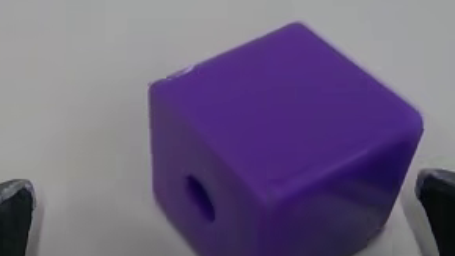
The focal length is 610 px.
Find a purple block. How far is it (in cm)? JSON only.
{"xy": [284, 162], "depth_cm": 8.3}
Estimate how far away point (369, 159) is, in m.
0.085
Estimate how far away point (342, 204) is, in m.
0.090
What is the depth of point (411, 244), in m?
0.108
